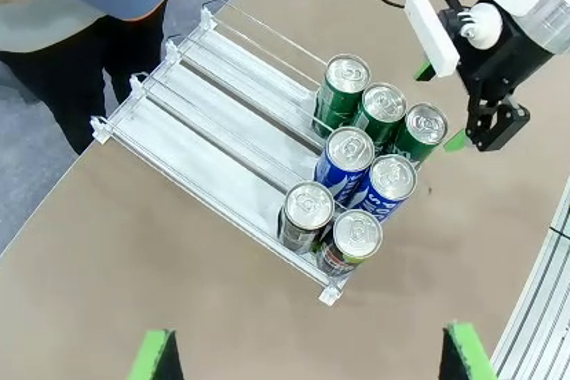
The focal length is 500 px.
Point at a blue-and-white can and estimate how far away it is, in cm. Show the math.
Pixel: (347, 156)
Edges: (324, 150), (363, 174)
Size in the image = sqrt((363 - 324)^2 + (174 - 150)^2) = 46 px
Physical size ≈ 4.7 cm
Depth = focal length * physical size / size in the image = 500 * 4.7 / 46 = 51.1 cm
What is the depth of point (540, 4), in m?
0.354
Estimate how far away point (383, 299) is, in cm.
60.5
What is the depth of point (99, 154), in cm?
61.5
